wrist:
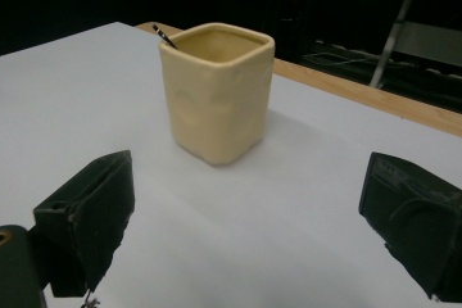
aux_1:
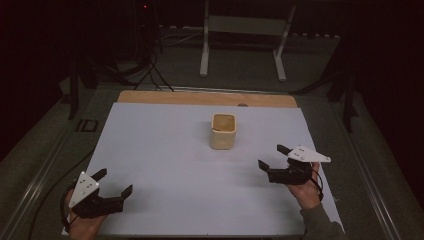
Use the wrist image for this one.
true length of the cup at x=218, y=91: 141 mm
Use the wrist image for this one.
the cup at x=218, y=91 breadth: 96 mm
